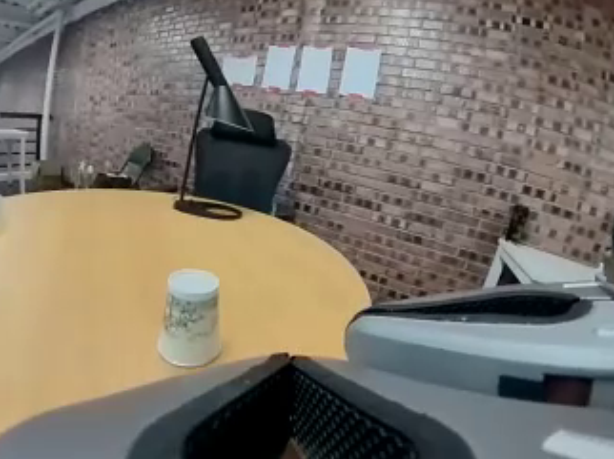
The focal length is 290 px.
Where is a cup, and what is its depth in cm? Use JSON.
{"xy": [191, 317], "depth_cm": 28.4}
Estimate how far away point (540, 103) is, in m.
1.182
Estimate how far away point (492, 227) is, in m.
1.388
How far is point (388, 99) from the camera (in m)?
1.545
